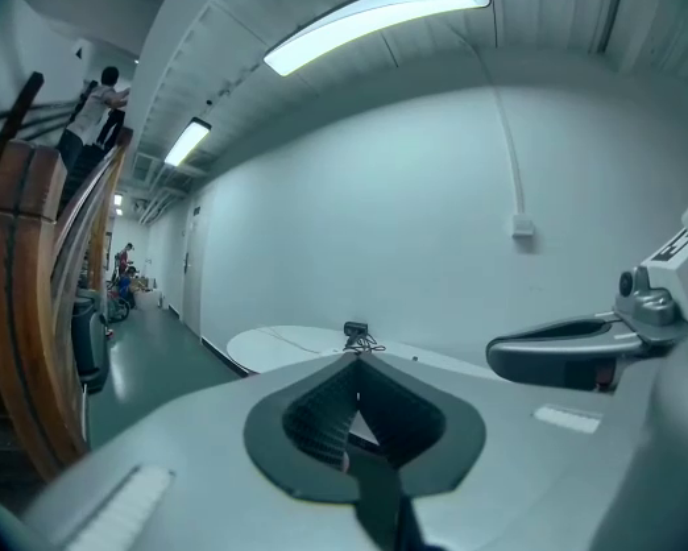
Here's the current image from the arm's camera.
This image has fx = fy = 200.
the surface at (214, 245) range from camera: 88.8 inches.
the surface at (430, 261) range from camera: 34.9 inches.
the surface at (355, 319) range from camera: 43.4 inches.
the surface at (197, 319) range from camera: 98.9 inches.
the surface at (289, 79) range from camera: 47.7 inches.
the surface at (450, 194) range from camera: 32.7 inches.
